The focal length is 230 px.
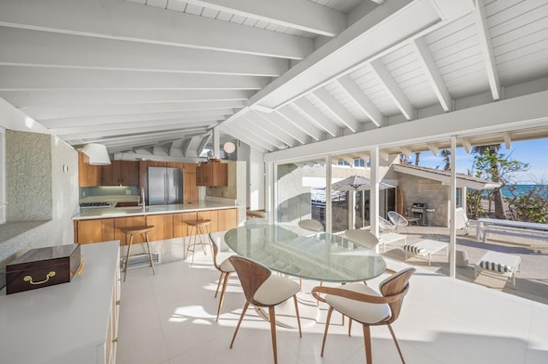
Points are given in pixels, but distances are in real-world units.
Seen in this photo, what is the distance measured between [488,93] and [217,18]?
317cm

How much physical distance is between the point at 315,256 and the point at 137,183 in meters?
6.47

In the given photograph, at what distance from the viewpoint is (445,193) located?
3312 millimetres

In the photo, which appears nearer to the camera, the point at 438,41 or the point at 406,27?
the point at 406,27

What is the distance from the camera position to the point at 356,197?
4696 mm

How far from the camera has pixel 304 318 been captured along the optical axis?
2395 mm

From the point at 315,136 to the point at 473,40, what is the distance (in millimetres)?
2992

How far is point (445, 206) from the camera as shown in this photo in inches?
130

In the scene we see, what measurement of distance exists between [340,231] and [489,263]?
8.24ft

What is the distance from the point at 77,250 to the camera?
1723 millimetres

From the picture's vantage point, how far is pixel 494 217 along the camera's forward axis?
298 cm

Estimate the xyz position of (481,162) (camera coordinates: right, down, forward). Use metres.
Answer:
(2.80, -0.27, 3.00)

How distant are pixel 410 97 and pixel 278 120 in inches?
105

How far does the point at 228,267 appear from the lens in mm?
2589

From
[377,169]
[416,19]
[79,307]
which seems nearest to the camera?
[79,307]

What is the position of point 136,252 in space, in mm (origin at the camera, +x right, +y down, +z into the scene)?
(-2374, 1215, 3936)

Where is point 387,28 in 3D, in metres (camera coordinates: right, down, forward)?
(0.90, -1.22, 1.79)

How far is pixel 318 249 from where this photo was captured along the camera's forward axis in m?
2.46

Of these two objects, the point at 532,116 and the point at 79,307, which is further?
the point at 532,116

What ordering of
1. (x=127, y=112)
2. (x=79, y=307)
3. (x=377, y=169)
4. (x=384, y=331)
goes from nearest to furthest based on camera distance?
(x=79, y=307), (x=384, y=331), (x=127, y=112), (x=377, y=169)

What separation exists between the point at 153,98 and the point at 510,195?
479cm

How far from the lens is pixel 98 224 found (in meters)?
3.48

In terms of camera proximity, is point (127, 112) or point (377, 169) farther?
point (377, 169)
